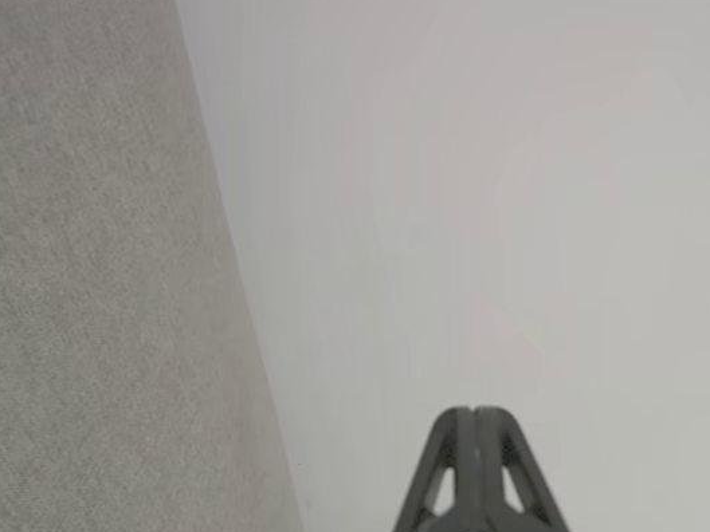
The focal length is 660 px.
Given point (66, 267) and point (228, 442), return the one farther from the camera. Tell me briefly. Point (228, 442) is the more distant one.
What's the camera depth reading for point (208, 212)? Roughly is fine. Tell me briefly. Maybe 15 inches.
Find the depth of point (161, 32). Roughly is fine. Tell me briefly. About 13 inches.
How far does point (63, 173) sit from point (228, 442)? Roughly is fine. Tell me briefly. Just about 7 inches.
